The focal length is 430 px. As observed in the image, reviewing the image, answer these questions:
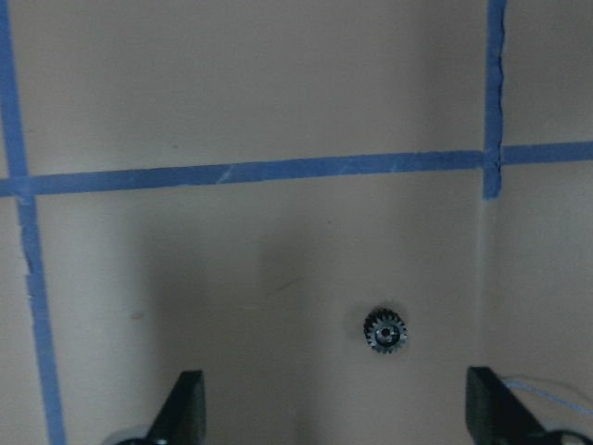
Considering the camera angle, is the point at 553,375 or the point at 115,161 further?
the point at 553,375

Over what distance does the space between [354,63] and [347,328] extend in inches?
5.49

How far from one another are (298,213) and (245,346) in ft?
0.26

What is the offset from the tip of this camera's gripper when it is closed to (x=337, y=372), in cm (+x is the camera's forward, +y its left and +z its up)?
(8.0, -0.9, -2.5)

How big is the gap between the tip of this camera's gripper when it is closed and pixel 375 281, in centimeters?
8.2

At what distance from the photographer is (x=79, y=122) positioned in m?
0.21

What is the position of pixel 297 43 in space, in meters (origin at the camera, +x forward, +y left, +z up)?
(0.213, 0.001, 0.090)

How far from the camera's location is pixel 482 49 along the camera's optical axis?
0.22 metres

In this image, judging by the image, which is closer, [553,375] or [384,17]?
[384,17]

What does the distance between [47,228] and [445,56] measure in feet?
0.73

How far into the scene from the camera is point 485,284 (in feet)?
0.77

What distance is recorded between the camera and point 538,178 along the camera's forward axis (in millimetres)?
227

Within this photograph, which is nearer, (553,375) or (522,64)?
(522,64)

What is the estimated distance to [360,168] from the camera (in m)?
0.22

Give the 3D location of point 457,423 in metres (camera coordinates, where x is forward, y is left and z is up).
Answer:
(0.247, -0.091, -0.115)

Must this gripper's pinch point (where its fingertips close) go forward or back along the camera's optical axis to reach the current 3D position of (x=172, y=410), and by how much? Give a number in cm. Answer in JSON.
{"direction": "back", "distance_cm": 4.1}

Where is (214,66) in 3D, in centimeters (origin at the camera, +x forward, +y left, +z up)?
(21.3, 4.2, 7.8)

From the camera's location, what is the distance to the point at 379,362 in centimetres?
24.0

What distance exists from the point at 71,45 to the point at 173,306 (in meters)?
0.14

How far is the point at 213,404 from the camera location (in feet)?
0.79

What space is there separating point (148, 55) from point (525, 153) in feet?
0.65

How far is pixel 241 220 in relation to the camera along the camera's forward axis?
0.738ft

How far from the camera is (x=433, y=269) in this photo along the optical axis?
0.763 ft

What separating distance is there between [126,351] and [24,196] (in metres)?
0.10

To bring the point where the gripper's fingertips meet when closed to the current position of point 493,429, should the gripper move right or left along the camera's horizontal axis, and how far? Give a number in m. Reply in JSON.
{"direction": "right", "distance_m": 0.044}
